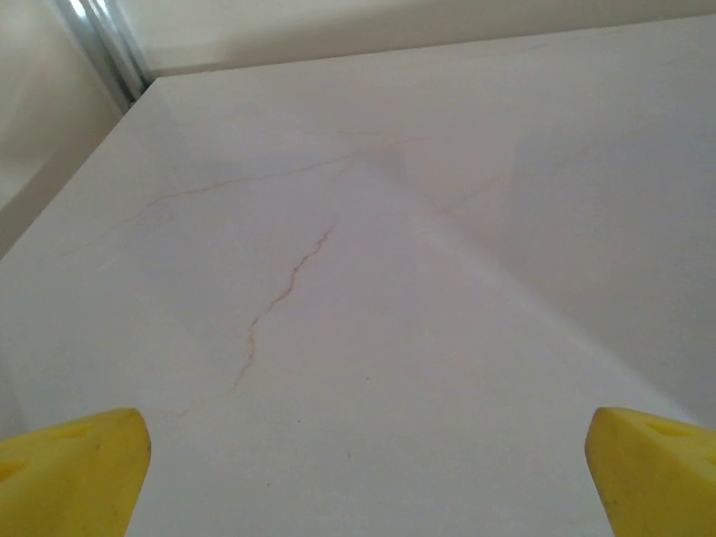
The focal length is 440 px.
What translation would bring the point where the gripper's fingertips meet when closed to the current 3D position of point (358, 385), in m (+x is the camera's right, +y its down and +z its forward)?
(-0.002, 0.014, 0.091)

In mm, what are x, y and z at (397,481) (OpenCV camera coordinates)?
(14, 77, 157)

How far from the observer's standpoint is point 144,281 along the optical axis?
0.246 m

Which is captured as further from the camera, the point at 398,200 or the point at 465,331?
the point at 398,200

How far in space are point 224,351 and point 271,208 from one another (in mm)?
101

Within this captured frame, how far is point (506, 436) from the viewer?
0.162 m

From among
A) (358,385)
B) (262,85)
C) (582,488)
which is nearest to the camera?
(582,488)

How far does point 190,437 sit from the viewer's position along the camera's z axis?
0.592ft

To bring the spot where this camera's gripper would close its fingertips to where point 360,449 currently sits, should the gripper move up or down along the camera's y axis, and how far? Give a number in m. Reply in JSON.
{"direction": "down", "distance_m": 0.034}

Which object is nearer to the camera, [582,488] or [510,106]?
[582,488]

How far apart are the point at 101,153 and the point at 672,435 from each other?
402 mm

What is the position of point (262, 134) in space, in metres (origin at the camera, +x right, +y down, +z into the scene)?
(-0.073, -0.101, 0.333)

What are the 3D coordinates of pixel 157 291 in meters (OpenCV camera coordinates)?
(-0.110, 0.013, 0.239)

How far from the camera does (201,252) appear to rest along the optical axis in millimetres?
255

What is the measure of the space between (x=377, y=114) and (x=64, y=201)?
0.236m

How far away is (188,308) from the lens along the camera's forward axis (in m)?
0.228

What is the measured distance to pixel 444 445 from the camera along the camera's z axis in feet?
0.534

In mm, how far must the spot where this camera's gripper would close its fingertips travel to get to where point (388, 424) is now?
83

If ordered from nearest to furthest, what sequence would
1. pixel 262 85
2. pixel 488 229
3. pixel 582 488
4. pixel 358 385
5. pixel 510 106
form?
pixel 582 488
pixel 358 385
pixel 488 229
pixel 510 106
pixel 262 85

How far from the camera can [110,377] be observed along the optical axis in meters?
0.206

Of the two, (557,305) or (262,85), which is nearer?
(557,305)

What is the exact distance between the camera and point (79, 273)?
25.9 cm

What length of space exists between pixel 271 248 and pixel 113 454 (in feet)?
0.562

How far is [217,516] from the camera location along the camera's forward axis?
0.159 meters

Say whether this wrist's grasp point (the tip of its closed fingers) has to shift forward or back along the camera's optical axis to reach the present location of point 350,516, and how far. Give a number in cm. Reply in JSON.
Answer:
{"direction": "forward", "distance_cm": 5.9}

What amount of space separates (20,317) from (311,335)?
0.171 meters
